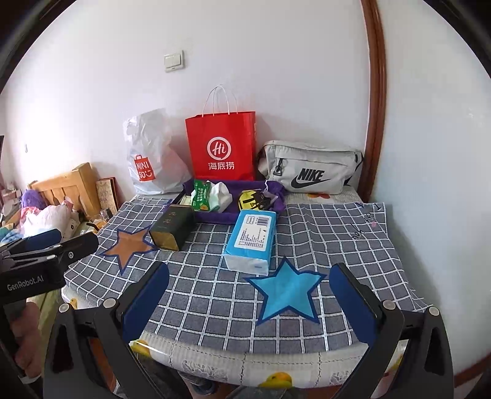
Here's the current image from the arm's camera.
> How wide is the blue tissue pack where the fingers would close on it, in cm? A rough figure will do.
About 9 cm.
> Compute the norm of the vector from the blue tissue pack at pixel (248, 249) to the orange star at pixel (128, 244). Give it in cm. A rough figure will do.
About 35 cm.
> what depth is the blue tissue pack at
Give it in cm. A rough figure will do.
About 37 cm.
